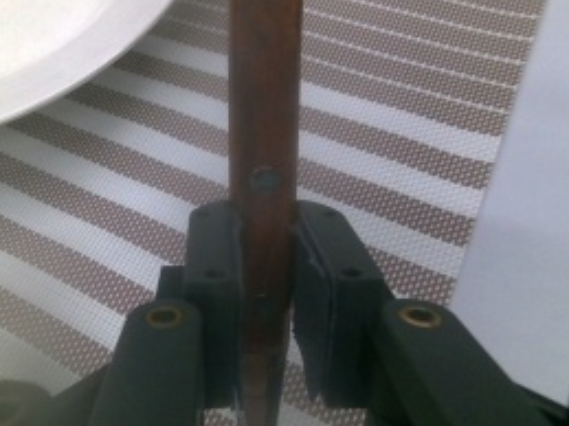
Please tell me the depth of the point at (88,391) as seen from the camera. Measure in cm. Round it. Approx. 6 cm.
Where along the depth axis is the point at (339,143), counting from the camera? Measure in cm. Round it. Approx. 18 cm.
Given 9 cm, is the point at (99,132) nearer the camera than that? No.
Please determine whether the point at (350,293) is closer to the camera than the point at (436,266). Yes.
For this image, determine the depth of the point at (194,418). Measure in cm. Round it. Approx. 5 cm.
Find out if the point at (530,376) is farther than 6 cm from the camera Yes.
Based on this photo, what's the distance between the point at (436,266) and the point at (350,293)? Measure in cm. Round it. Approx. 9 cm.
